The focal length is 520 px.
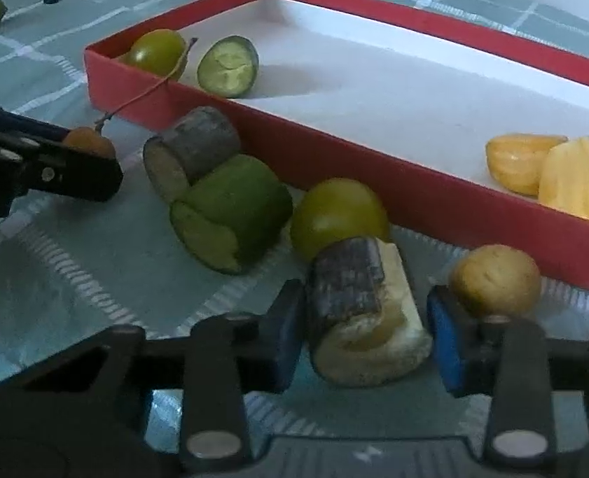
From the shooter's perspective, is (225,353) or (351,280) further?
(351,280)

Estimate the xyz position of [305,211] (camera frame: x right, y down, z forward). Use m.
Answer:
(0.004, -0.009, 0.179)

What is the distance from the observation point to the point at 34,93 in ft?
0.918

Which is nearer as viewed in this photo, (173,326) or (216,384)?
(216,384)

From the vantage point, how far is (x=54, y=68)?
0.307 meters

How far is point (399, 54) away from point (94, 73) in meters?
0.208

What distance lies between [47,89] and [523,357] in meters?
0.297

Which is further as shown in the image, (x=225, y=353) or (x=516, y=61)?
(x=516, y=61)

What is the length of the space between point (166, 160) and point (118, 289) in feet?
0.171

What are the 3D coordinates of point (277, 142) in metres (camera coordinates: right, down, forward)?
(-0.007, -0.039, 0.211)

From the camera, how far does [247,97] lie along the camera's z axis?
0.284 metres

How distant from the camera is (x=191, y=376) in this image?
0.079 meters

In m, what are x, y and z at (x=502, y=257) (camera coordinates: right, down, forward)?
(0.069, 0.007, 0.166)

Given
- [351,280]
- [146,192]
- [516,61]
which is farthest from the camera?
[516,61]

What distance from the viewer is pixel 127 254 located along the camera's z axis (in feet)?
0.625

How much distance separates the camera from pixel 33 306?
0.166 metres

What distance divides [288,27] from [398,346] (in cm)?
31.1

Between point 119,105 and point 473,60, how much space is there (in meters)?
0.233

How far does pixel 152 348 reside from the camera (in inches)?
3.63

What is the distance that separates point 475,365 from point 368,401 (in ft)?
0.202

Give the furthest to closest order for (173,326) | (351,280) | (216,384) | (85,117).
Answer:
(85,117) → (173,326) → (351,280) → (216,384)

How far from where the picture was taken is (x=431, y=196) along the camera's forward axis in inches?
7.57

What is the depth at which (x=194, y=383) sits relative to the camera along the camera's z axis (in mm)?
77
